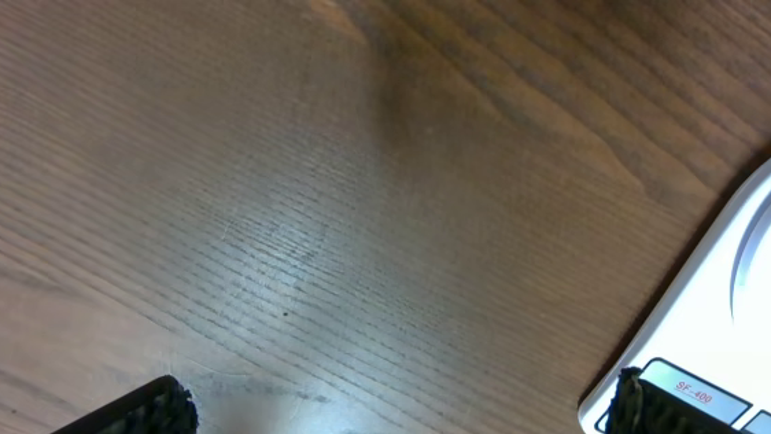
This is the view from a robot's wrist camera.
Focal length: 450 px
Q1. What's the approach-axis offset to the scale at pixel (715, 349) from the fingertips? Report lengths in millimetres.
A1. It's 113 mm.

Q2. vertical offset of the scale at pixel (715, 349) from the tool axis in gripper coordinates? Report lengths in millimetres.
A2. Go 76 mm down.

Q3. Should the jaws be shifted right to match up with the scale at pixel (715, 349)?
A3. yes

